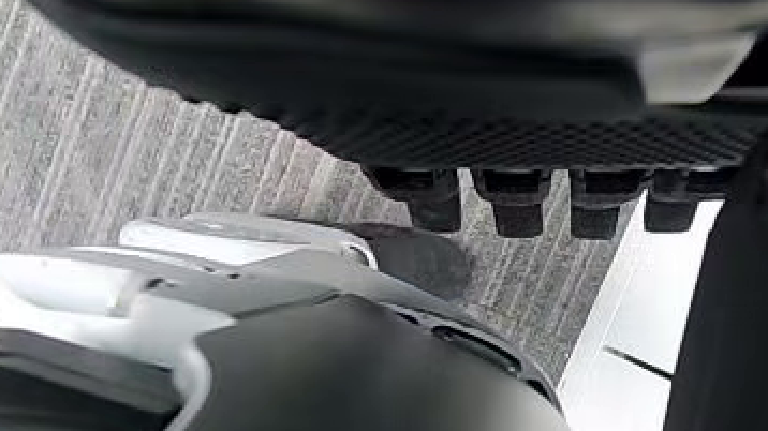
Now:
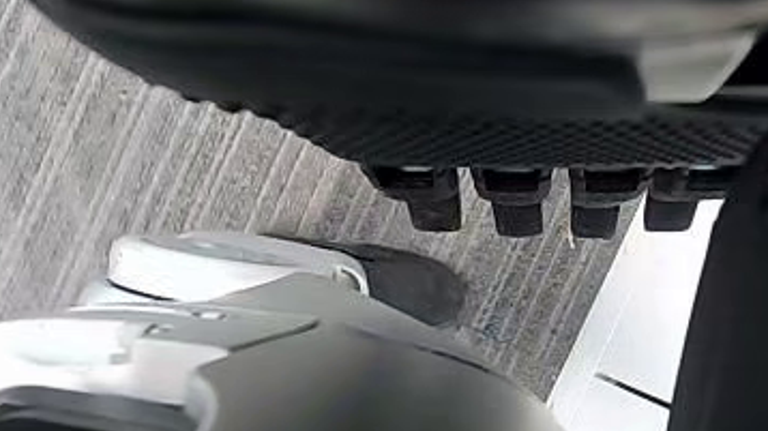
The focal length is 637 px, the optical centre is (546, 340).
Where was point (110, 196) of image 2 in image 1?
[118, 185]
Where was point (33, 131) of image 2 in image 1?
[43, 126]
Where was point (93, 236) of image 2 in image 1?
[104, 227]
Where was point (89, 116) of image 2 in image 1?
[94, 108]
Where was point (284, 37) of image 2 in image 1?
on the gripper
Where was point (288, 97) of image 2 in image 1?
on the gripper
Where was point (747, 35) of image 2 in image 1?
on the gripper
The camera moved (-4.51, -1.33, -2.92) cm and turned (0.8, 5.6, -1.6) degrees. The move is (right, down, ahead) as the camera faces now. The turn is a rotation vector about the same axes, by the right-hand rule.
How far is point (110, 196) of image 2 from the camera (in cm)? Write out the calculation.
In image 1: (118, 185)
Lens distortion: small
With the camera's turn undone = (118, 185) rotated by (-0.8, -5.6, 1.6) degrees = (28, 170)
Parallax in x = 28 - 110 = -82 px
Pixels from centre = 28 - 546 = -518 px
Depth = (focal length · move right - pixels from centre · move ahead) / parallax = (637 · (-4.51) - (-518) · (-2.92)) / (-82) = (-2872.87 - 1512.56) / (-82) = -4385.43 / (-82) = 53.5 cm
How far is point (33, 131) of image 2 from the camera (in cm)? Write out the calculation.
In image 1: (43, 126)
Lens distortion: small
With the camera's turn undone = (43, 126) rotated by (-0.8, -5.6, 1.6) degrees = (-57, 101)
Parallax in x = -57 - 33 = -90 px
Pixels from centre = -57 - 546 = -603 px
Depth = (focal length · move right - pixels from centre · move ahead) / parallax = (637 · (-4.51) - (-603) · (-2.92)) / (-90) = (-2872.87 - 1760.76) / (-90) = -4633.63 / (-90) = 51.5 cm
